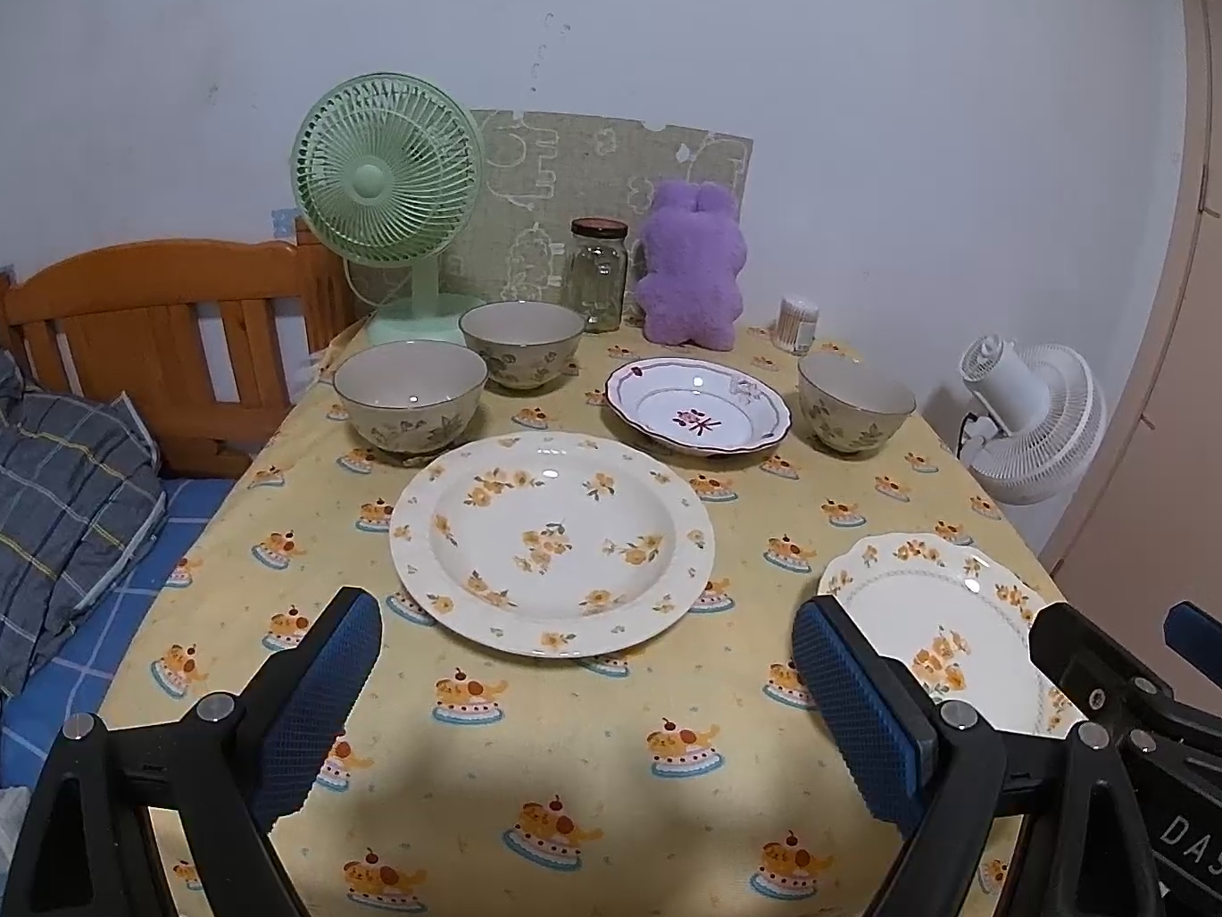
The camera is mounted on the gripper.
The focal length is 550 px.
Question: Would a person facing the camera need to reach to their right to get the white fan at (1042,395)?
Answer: no

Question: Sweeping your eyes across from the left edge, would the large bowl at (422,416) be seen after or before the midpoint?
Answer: before

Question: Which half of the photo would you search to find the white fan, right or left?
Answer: right

